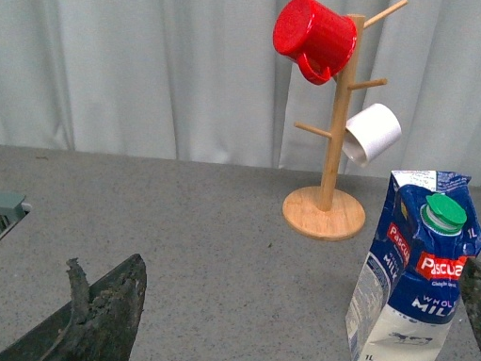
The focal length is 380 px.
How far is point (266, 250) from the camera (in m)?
0.53
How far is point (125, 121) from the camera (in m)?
0.69
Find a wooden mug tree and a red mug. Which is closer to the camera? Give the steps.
Wooden mug tree: pixel (320, 212), depth ≈ 58.7 cm
Red mug: pixel (316, 38), depth ≈ 40.0 cm
Depths: 40.0 < 58.7
Answer: red mug
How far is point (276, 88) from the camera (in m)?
0.64
